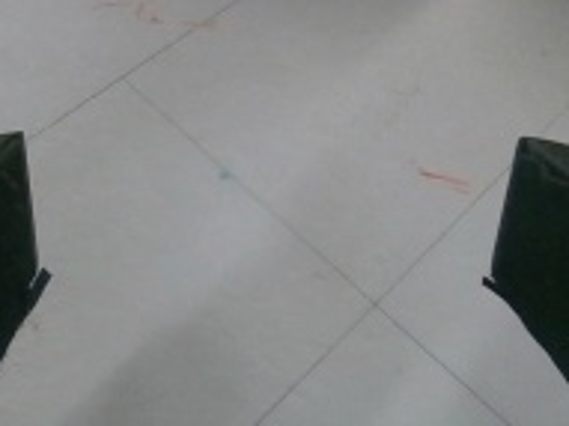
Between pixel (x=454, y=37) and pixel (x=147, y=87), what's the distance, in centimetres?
9.4 centimeters

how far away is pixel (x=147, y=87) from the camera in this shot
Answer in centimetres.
18.0 centimeters

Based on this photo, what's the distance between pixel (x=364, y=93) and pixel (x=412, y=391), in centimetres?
8.5 centimeters

